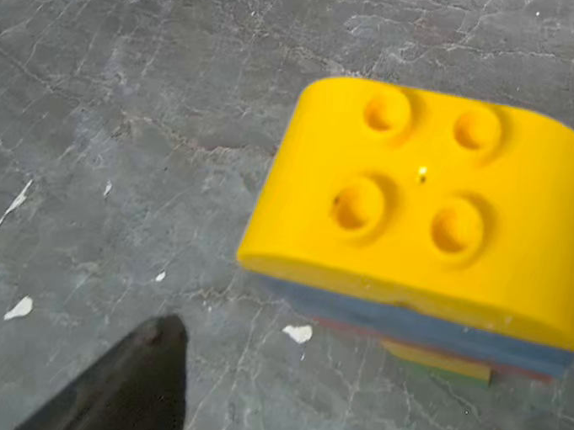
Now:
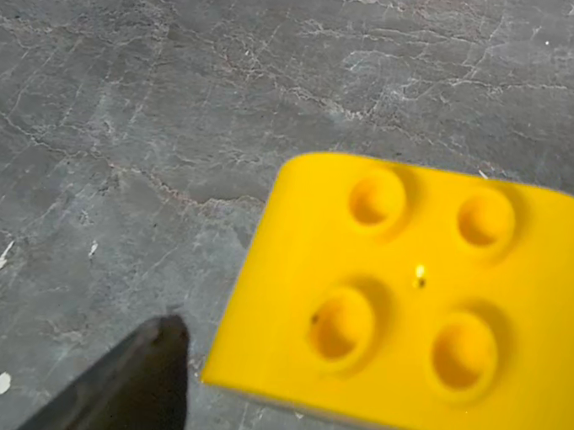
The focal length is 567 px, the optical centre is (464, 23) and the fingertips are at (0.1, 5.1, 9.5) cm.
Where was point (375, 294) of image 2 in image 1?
[385, 184]
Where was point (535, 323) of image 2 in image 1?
[514, 210]
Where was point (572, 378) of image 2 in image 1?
[540, 256]
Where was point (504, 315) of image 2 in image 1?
[489, 203]
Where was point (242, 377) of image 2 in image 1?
[271, 247]
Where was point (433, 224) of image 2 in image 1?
[433, 132]
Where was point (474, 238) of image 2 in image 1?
[467, 143]
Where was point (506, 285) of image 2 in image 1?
[491, 181]
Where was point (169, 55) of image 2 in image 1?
[178, 13]
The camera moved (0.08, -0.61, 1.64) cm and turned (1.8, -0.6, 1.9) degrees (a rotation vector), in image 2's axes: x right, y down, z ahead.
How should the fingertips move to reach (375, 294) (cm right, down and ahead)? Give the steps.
In image 1: (385, 184)
Lens distortion: small
With the camera's turn undone = (385, 184) rotated by (-1.8, 0.6, -1.9) degrees = (396, 206)
Parallax in y = 206 - 294 = -88 px
Pixels from centre = 206 - 23 = 183 px
Depth = (focal length * move down - pixels from centre * move ahead) / parallax = (567 * (-0.61) - 183 * 1.64) / (-88) = (-345.87 - 300.12) / (-88) = -645.99 / (-88) = 7.3 cm
Right of the camera: about -1.2 cm
Down from the camera: about 3.3 cm
From the fingertips = (right, down, depth) - fingertips = (-1.2, 3.3, 7.3) - (0.1, 5.1, 9.5) = (-1.3, -1.8, -2.2) cm
Between the fingers? no
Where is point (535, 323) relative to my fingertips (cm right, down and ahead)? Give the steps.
In image 1: (514, 210)
Lens distortion: small
With the camera's turn undone = (514, 210) rotated by (-1.8, 0.6, -1.9) degrees = (527, 228)
Parallax in y = 228 - 323 = -95 px
Pixels from centre = 228 - 23 = 205 px
Depth = (focal length * move down - pixels from centre * move ahead) / parallax = (567 * (-0.61) - 205 * 1.64) / (-95) = (-345.87 - 336.2) / (-95) = -682.07 / (-95) = 7.2 cm
Right of the camera: about 0.9 cm
Down from the camera: about 3.5 cm
From the fingertips = (right, down, depth) - fingertips = (0.9, 3.5, 7.2) - (0.1, 5.1, 9.5) = (0.8, -1.6, -2.3) cm
Between the fingers? no
